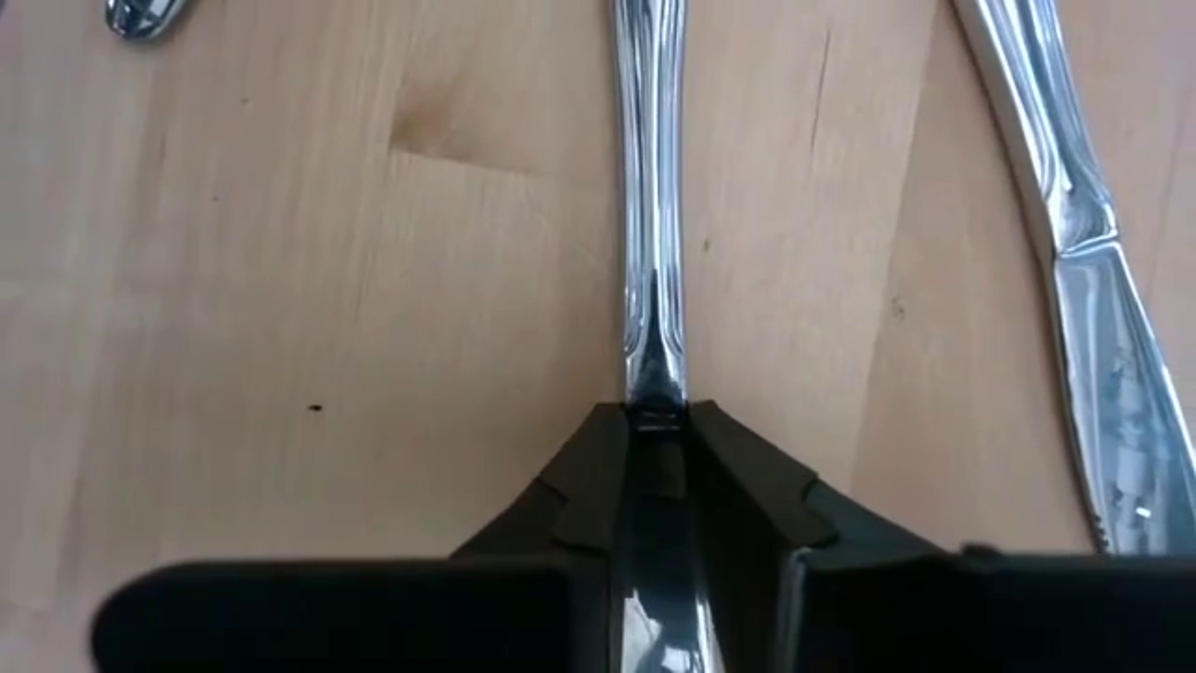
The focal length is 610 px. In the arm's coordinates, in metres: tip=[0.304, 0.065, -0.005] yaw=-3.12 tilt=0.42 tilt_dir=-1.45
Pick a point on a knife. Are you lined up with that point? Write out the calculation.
Knife: pixel (1131, 445)
Going straight down, the gripper lands at: (655, 434)
Error right in the picture ≈ 0.082 m
Error up in the picture ≈ -0.002 m
Picture right, in the arm's axes = (cos(yaw), sin(yaw)) = (cos(-3.12), sin(-3.12)) = (-1.000, -0.022)
Picture up, in the arm's axes = (-sin(yaw), cos(yaw)) = (0.022, -1.000)
Move = error right × picture right + error up × picture up = 0.082 × (-1.000, -0.022) + (-0.002) × (0.022, -1.000) = (-0.082, 0.000) m
New position = tip + move = (0.304, 0.065) + (-0.082, 0.000) = (0.222, 0.065) m
Length of the move = √((-0.082)² + 0.000²) = 0.082 m
Lined up (within 0.02 m)? 0.082 ≥ 0.02, so no
